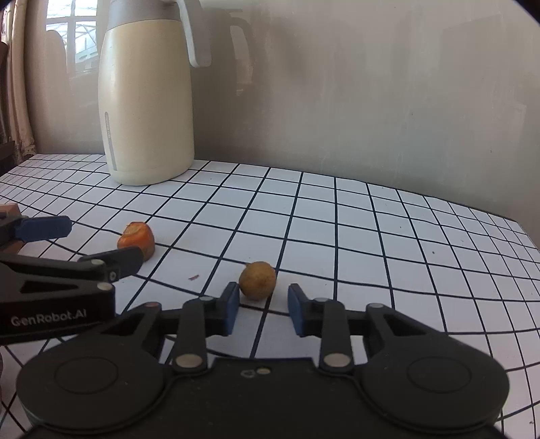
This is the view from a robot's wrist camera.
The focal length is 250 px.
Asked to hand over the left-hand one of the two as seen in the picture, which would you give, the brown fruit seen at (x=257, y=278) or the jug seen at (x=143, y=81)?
the jug
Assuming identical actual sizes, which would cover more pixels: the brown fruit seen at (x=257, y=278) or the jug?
the brown fruit
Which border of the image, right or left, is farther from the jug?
right
